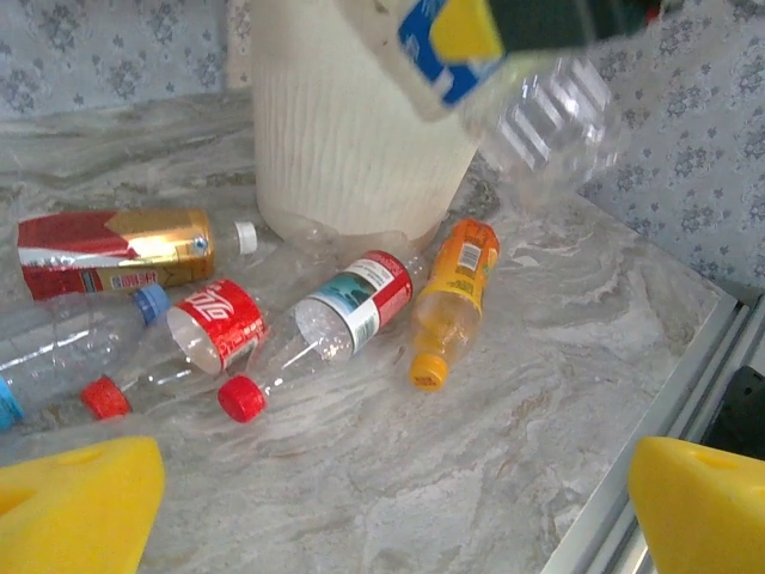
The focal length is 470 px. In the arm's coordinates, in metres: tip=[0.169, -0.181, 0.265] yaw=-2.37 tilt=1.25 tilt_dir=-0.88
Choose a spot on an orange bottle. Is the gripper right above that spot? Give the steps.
Orange bottle: pixel (452, 293)
Where the gripper would land: below the picture
Gap right in the picture: about 0.097 m
Gap up in the picture: about 0.256 m
Picture right, in the arm's axes = (cos(yaw), sin(yaw)) = (cos(-2.37), sin(-2.37)) = (-0.717, -0.697)
Picture up, in the arm's axes = (-sin(yaw), cos(yaw)) = (0.697, -0.717)
Move = gap right * picture right + gap up * picture up = 0.097 * (-0.717, -0.697) + 0.256 * (0.697, -0.717) = (0.109, -0.251) m
Target = tip + move = (0.169, -0.181) + (0.109, -0.251) = (0.278, -0.432) m
Length of the move = sqrt(0.109^2 + (-0.251)^2) = 0.274 m
Lined up (within 0.02 m)? 0.274 >= 0.02, so no
